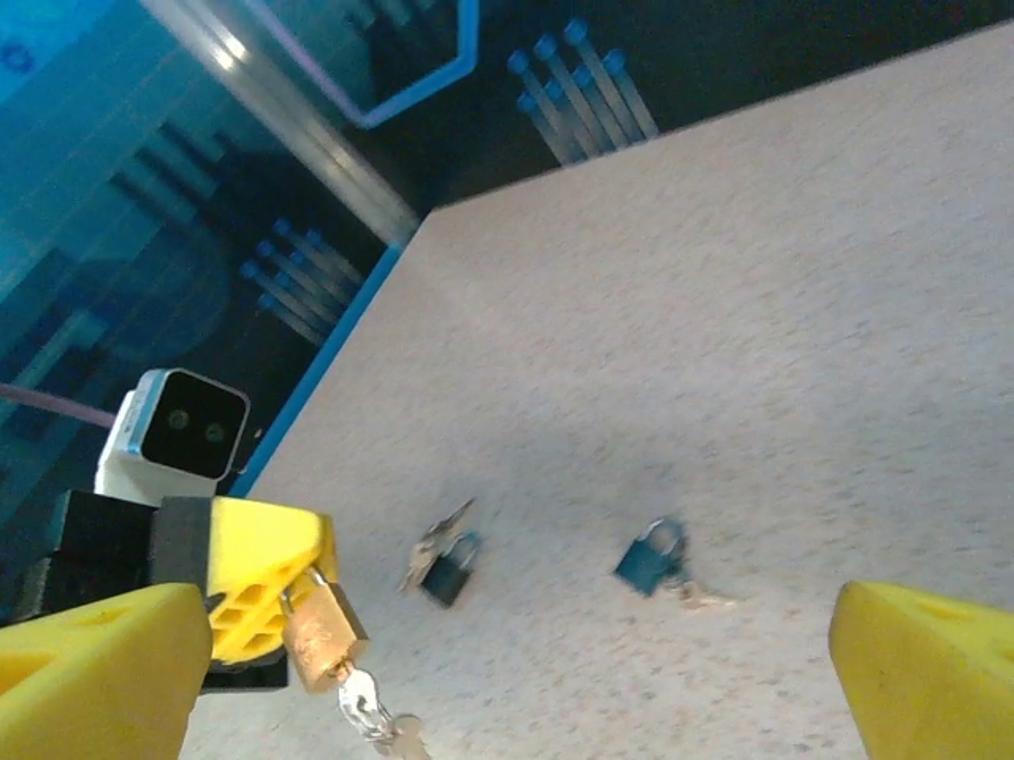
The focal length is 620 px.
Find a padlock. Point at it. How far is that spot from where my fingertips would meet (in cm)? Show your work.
Where the fingertips would meet: at (518, 616), depth ~ 9.3 cm
Padlock: at (653, 561), depth ~ 32.6 cm
Forward = object depth - fingertip depth = 32.6 - 9.3 = 23.3 cm
Right of the fingertips ~ 7.5 cm
Down from the fingertips ~ 5.8 cm
Distance = sqrt(forward**2 + right**2 + down**2) = sqrt(23.3**2 + 7.5**2 + 5.8**2) = 25.2 cm
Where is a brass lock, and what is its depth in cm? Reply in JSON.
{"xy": [325, 640], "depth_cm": 19.4}
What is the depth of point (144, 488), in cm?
25.7
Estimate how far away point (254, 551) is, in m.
0.205
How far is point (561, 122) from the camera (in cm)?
64.6
